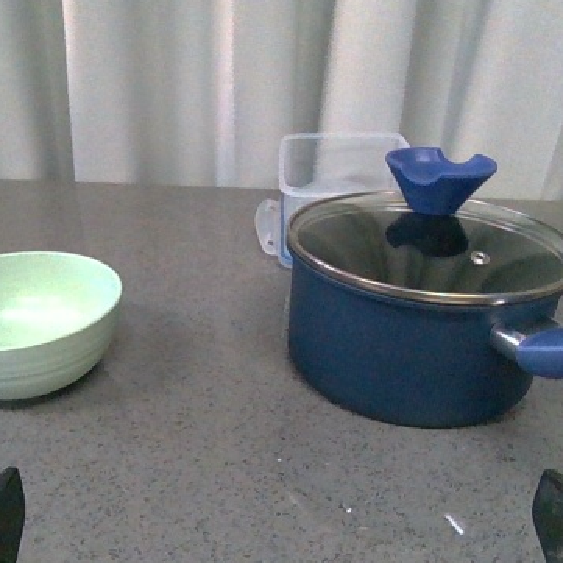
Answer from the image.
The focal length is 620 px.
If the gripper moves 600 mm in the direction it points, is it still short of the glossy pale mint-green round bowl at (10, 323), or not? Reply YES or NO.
NO
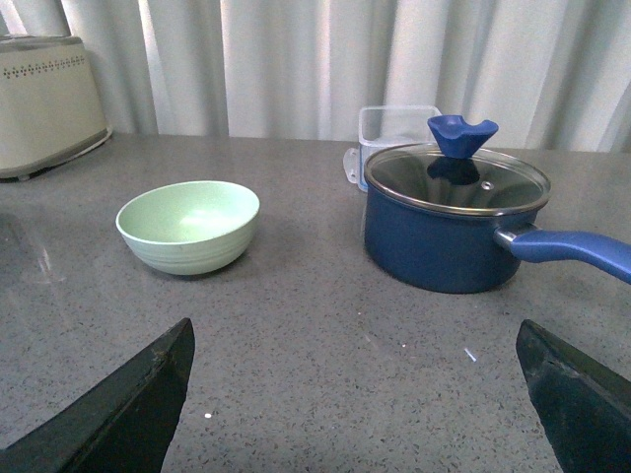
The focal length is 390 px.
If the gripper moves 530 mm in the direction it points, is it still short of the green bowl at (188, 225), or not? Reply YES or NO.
NO
